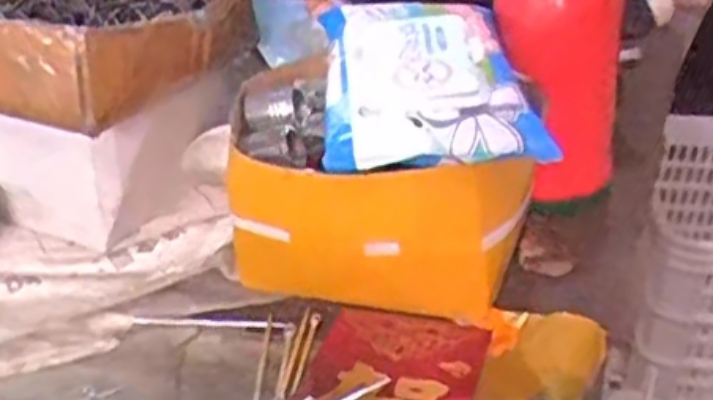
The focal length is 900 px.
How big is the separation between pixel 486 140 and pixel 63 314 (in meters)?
0.264

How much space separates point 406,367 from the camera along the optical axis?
470mm

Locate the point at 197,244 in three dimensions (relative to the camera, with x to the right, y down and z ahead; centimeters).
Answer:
(-9.8, 2.8, 56.0)

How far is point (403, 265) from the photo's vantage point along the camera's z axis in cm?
48.7

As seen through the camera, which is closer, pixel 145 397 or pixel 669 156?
pixel 145 397

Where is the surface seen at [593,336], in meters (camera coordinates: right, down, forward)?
(0.131, 0.075, 0.490)

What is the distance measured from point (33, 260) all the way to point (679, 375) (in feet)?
3.173

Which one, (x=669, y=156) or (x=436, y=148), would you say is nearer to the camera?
(x=436, y=148)

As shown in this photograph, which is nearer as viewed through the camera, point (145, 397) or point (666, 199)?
point (145, 397)

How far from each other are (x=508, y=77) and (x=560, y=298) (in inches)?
5.75

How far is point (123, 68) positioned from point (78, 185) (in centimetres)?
10.6

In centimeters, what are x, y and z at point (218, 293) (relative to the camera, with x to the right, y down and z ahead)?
(-8.2, 5.6, 53.8)

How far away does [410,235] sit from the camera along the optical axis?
1.539ft

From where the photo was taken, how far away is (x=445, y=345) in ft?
1.575

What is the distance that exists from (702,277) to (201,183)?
76.4 centimetres

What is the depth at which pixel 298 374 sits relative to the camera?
470 millimetres

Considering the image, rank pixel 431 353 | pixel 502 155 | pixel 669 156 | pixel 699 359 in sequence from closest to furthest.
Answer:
pixel 502 155, pixel 431 353, pixel 699 359, pixel 669 156

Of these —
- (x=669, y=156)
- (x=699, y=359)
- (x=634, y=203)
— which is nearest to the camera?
(x=634, y=203)

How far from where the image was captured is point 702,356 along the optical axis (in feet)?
4.092

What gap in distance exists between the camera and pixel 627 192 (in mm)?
1052

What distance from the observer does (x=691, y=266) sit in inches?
44.79

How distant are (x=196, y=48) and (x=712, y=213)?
50.68 inches

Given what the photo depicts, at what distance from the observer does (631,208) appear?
106.3 cm
